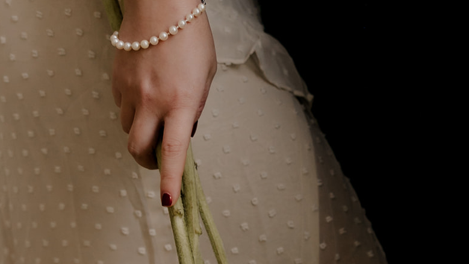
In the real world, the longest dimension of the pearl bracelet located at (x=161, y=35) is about 70 millimeters.
